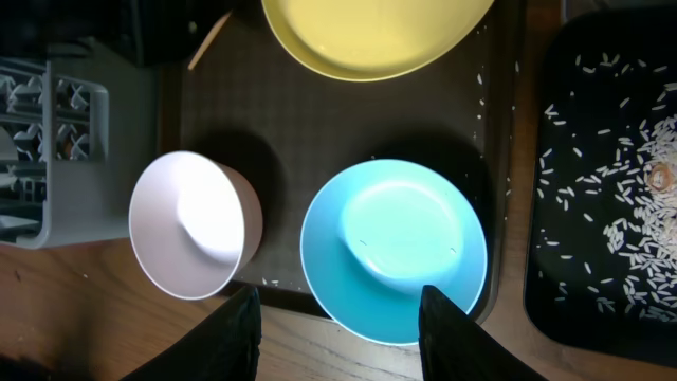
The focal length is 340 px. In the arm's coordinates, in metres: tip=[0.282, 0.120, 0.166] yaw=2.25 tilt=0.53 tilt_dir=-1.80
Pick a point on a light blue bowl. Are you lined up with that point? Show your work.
Light blue bowl: pixel (394, 234)
Spot straight below the gripper: (414, 233)
Gap right in the picture ≈ -0.015 m
Gap up in the picture ≈ -0.002 m
Picture right, in the arm's axes = (cos(yaw), sin(yaw)) = (cos(2.25), sin(2.25)) = (-0.628, 0.778)
Picture up, in the arm's axes = (-sin(yaw), cos(yaw)) = (-0.778, -0.628)
Move = gap right × picture right + gap up × picture up = -0.015 × (-0.628, 0.778) + (-0.002) × (-0.778, -0.628) = (0.011, -0.010) m
New position = tip + move = (0.282, 0.120) + (0.011, -0.010) = (0.293, 0.110) m
Length of the move = √(0.011² + (-0.010)²) = 0.015 m
Lined up (within 0.02 m)? 0.015 < 0.02, so yes
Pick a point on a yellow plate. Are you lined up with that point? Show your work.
Yellow plate: pixel (358, 40)
Spot straight below the gripper: (414, 233)
Gap right in the picture ≈ -0.044 m
Gap up in the picture ≈ 0.147 m
Picture right, in the arm's axes = (cos(yaw), sin(yaw)) = (cos(2.25), sin(2.25)) = (-0.628, 0.778)
Picture up, in the arm's axes = (-sin(yaw), cos(yaw)) = (-0.778, -0.628)
Move = gap right × picture right + gap up × picture up = -0.044 × (-0.628, 0.778) + 0.147 × (-0.778, -0.628) = (-0.087, -0.127) m
New position = tip + move = (0.282, 0.120) + (-0.087, -0.127) = (0.195, -0.007) m
Length of the move = √((-0.087)² + (-0.127)²) = 0.154 m
Lined up (within 0.02 m)? 0.154 ≥ 0.02, so no
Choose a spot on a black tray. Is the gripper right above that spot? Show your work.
Black tray: pixel (288, 123)
Spot straight below the gripper: (414, 233)
Gap right in the picture ≈ -0.106 m
Gap up in the picture ≈ 0.087 m
Picture right, in the arm's axes = (cos(yaw), sin(yaw)) = (cos(2.25), sin(2.25)) = (-0.628, 0.778)
Picture up, in the arm's axes = (-sin(yaw), cos(yaw)) = (-0.778, -0.628)
Move = gap right × picture right + gap up × picture up = -0.106 × (-0.628, 0.778) + 0.087 × (-0.778, -0.628) = (-0.001, -0.137) m
New position = tip + move = (0.282, 0.120) + (-0.001, -0.137) = (0.281, -0.017) m
Length of the move = √((-0.001)² + (-0.137)²) = 0.137 m
Lined up (within 0.02 m)? 0.137 ≥ 0.02, so no
